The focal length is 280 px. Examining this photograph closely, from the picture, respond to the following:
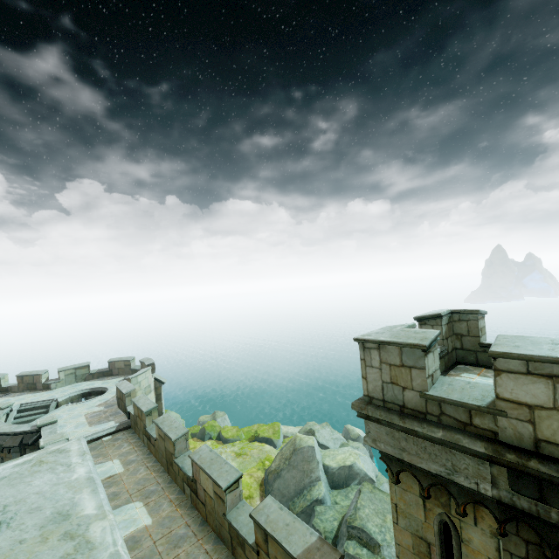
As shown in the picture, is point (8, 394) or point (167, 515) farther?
point (8, 394)

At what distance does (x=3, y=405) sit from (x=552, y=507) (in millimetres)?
27792

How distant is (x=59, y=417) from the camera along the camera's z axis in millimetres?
17141

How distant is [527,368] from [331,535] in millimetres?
21161

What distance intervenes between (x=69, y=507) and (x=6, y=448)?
2284cm

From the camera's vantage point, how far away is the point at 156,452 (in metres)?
12.4

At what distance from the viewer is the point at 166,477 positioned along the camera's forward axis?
36.8 ft

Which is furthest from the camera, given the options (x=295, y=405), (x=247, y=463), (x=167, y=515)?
(x=295, y=405)

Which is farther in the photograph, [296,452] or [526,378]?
[296,452]

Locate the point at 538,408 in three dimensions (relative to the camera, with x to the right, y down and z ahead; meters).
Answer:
(3.23, 1.61, 3.49)

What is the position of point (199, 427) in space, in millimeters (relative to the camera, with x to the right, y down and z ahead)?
(-9829, 18208, 34375)

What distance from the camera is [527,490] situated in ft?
11.8

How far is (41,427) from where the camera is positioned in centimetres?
1568

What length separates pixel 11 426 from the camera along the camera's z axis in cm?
1623

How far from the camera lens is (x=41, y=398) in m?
21.0

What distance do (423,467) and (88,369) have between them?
92.5 feet

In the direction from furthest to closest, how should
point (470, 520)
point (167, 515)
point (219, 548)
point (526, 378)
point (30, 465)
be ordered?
point (167, 515), point (219, 548), point (470, 520), point (526, 378), point (30, 465)

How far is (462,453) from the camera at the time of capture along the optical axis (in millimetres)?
4160

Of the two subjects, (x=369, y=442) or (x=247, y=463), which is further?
(x=247, y=463)

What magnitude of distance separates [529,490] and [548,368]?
165 cm

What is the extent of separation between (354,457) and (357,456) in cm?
45

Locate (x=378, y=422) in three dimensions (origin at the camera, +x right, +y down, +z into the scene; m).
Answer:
(1.80, 2.59, 5.07)

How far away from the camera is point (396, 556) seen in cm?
532
